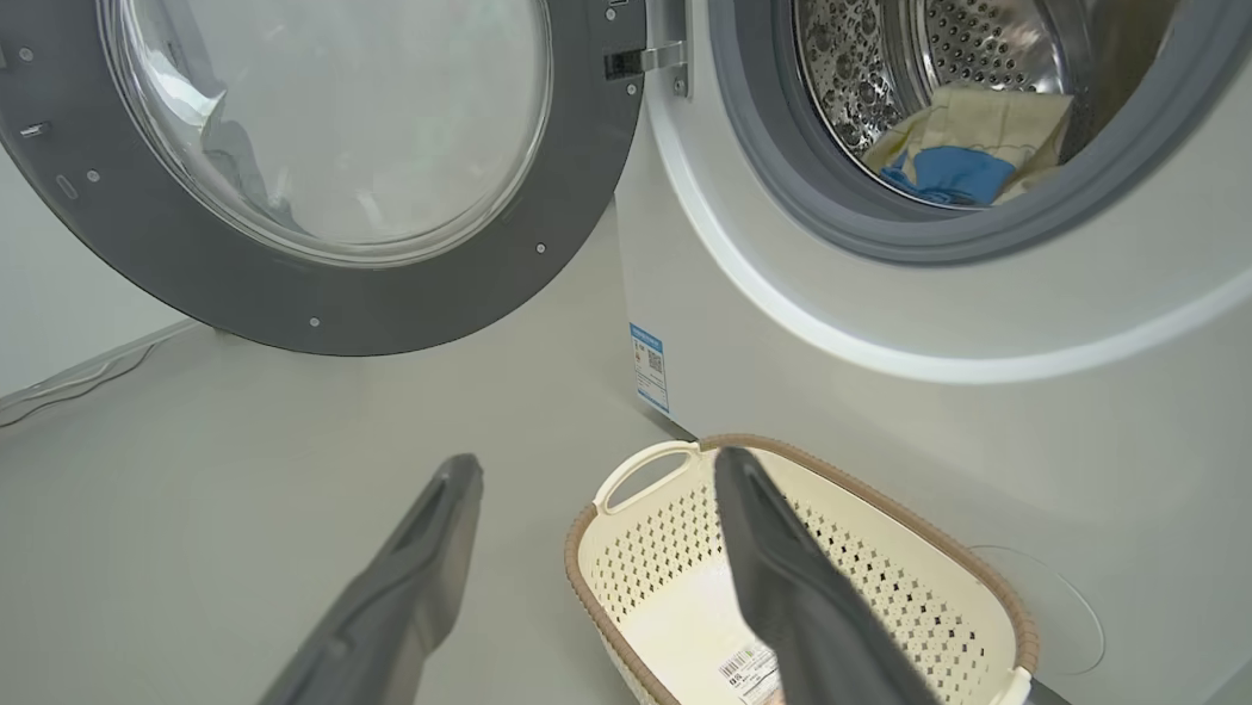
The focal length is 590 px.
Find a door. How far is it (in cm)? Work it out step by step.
Position in the image: (197, 263)
Endpoints: (12, 160), (625, 160)
Span in the image = 625 − 12 = 613 px
Real span ≈ 41.3 cm
Distance from the camera = focal length × real span / span in the image = 590 × 41.3 / 613 = 39.8 cm
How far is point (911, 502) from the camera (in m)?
0.45
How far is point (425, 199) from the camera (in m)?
0.45
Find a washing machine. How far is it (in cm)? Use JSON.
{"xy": [912, 440], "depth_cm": 42.9}
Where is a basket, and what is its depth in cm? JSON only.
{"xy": [937, 608], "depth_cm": 41.6}
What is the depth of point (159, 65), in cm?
34.1
